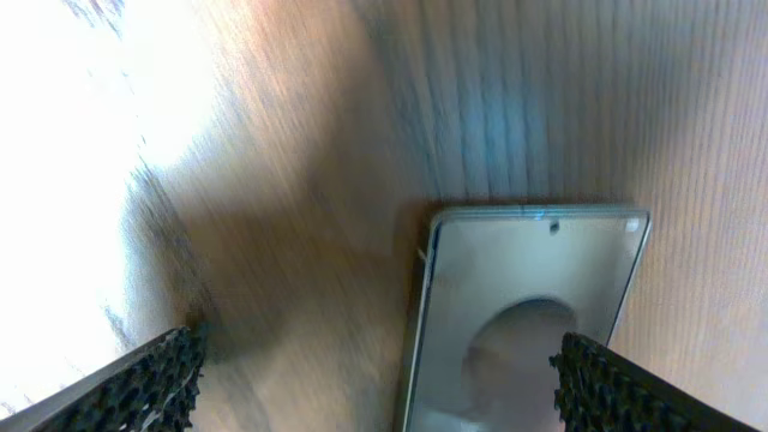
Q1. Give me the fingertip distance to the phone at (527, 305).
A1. approximately 2.5 in

